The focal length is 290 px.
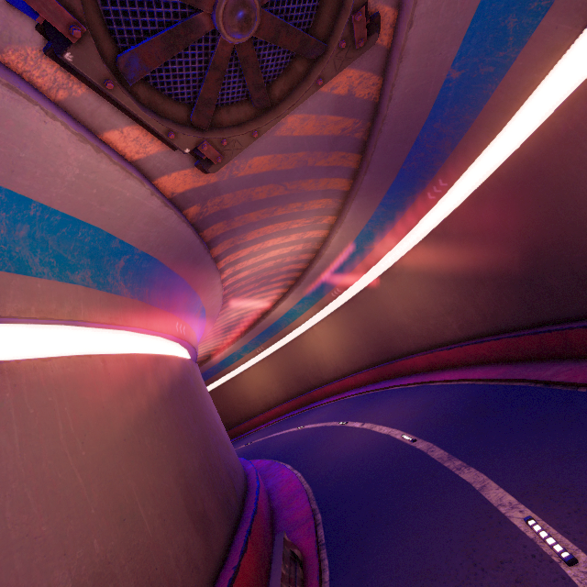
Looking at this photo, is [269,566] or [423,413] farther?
[423,413]

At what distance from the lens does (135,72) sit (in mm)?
5586

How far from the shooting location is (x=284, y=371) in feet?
123

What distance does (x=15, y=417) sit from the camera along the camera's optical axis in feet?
17.0

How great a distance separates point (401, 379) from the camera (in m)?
22.8

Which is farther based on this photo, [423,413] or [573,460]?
[423,413]

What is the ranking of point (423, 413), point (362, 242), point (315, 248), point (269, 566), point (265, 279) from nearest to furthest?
point (269, 566)
point (423, 413)
point (362, 242)
point (315, 248)
point (265, 279)

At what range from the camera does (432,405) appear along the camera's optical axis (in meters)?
14.8

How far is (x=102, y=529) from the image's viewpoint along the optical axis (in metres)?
5.48

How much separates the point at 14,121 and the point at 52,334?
14.6ft

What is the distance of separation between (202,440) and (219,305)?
35.2 feet

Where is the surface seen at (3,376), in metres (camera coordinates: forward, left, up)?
(5.30, 5.24, -1.50)

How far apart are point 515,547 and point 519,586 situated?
32.5 inches

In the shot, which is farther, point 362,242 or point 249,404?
point 249,404

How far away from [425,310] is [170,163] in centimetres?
1713

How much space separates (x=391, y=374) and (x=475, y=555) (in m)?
19.1

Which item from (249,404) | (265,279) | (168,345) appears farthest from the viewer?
(249,404)

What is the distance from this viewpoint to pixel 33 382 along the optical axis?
573cm

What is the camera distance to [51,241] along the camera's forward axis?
6.55 meters

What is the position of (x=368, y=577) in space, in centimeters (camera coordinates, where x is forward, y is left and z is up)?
(689, -175, -666)

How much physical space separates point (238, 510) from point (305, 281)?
18275 millimetres

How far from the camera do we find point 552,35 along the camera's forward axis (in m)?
7.14

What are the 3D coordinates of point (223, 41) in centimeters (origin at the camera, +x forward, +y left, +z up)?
(569, 136, 488)
